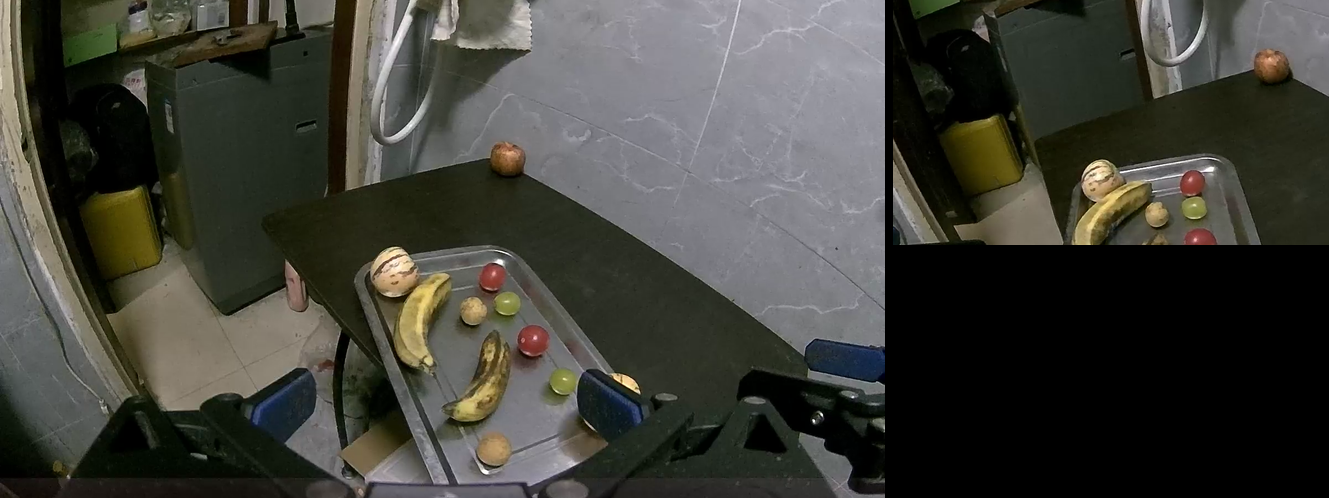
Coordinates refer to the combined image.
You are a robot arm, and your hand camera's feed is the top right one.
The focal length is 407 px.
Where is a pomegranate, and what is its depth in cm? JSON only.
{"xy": [1270, 65], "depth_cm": 69.8}
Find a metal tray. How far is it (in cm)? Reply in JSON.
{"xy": [1247, 222], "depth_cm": 42.4}
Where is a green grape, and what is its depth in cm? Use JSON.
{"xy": [1194, 208], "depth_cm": 45.3}
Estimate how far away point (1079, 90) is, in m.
1.349
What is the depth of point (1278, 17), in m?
0.707
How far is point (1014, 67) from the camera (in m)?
1.203
